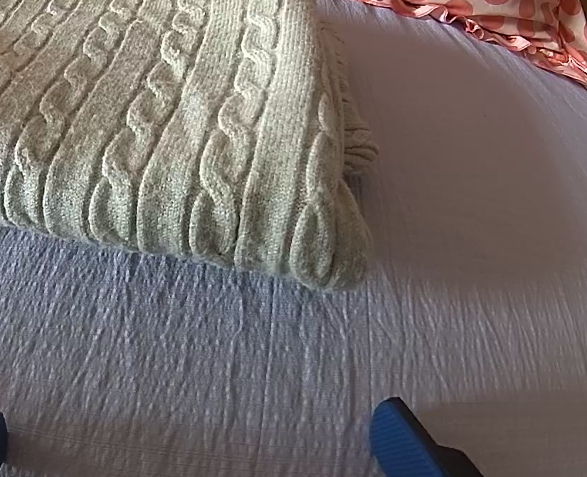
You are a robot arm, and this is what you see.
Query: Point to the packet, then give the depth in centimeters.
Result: can't see any packet
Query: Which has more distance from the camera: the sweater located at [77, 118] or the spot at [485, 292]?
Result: the spot at [485, 292]
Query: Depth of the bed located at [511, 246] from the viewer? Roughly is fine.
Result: 18 cm
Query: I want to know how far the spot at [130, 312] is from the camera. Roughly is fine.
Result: 13 cm
